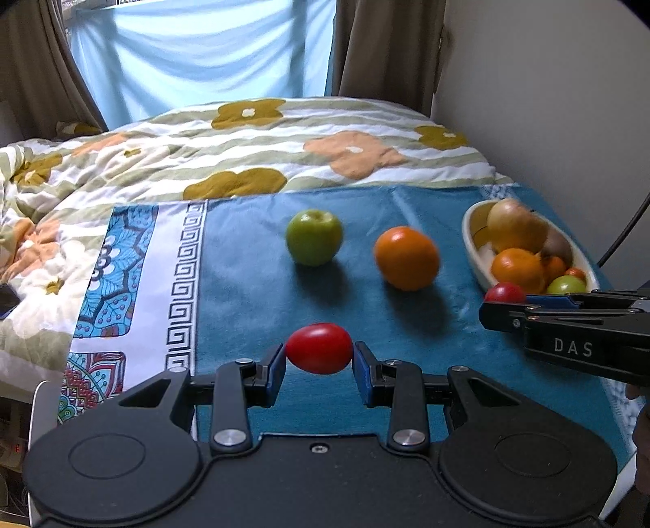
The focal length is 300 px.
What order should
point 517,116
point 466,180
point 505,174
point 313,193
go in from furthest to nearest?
point 505,174
point 517,116
point 466,180
point 313,193

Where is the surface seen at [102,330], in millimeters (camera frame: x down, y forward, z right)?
(44, 219, -194)

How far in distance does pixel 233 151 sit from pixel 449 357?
80.5 cm

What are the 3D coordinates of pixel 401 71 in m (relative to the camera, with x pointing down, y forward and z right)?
(-1.028, 1.183, 0.397)

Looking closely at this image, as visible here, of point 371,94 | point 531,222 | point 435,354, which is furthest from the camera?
point 371,94

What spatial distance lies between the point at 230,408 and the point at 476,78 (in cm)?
140.6

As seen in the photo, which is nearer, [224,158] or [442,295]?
[442,295]

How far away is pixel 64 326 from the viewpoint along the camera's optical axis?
40.0 centimetres

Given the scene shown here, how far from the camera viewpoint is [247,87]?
1.25 meters

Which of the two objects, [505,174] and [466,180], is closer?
[466,180]

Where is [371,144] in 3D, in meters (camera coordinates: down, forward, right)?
(-0.423, 0.860, 0.161)

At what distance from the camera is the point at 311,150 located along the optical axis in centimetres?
80.3

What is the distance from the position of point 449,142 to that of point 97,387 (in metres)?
1.12

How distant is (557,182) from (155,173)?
125.7cm

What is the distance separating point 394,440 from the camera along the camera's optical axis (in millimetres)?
61

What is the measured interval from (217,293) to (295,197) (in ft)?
0.52

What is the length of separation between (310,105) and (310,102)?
21mm

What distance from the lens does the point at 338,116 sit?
97.1 centimetres

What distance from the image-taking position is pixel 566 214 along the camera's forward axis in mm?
732

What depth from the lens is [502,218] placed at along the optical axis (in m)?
0.28

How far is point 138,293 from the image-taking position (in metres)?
0.25

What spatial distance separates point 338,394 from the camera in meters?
0.21

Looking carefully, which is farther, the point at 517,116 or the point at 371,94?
the point at 371,94
